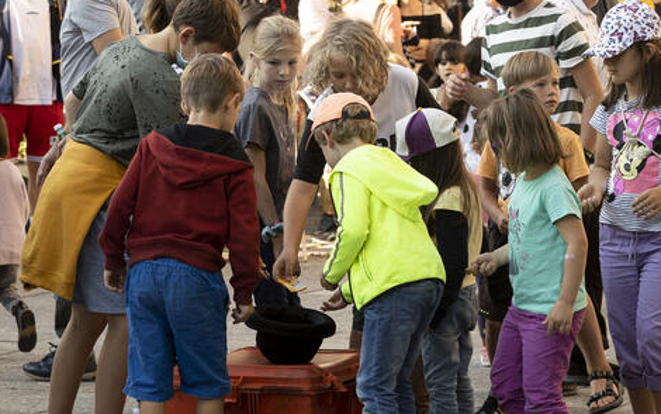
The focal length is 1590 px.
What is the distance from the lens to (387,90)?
642 cm

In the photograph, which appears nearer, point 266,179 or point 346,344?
point 266,179

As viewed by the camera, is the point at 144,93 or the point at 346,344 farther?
the point at 346,344

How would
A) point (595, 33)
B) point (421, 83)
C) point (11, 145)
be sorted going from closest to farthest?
1. point (421, 83)
2. point (595, 33)
3. point (11, 145)

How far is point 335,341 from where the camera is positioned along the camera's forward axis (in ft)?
29.5

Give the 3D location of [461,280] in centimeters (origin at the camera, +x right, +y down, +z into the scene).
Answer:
(48, 27, 578)

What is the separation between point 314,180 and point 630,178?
3.98 ft

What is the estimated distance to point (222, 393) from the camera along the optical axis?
17.9 ft

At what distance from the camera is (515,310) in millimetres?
5684

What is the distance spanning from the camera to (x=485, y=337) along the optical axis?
741cm

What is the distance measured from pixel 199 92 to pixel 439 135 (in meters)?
0.94

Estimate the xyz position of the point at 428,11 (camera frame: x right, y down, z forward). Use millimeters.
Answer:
(932, -1858, 15169)

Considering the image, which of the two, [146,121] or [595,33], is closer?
[146,121]

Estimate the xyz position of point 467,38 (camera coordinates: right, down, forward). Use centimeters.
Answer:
(98, -120, 1135)

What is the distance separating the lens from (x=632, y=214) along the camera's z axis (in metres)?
5.97

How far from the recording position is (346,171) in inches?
216

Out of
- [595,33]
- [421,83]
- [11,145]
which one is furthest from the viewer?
[11,145]

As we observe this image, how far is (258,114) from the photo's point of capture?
260 inches

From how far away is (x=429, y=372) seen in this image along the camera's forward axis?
19.0 feet

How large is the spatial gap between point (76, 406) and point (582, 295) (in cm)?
268

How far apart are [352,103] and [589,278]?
2238mm

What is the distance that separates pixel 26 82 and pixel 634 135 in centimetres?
764

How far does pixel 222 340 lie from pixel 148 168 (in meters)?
0.64
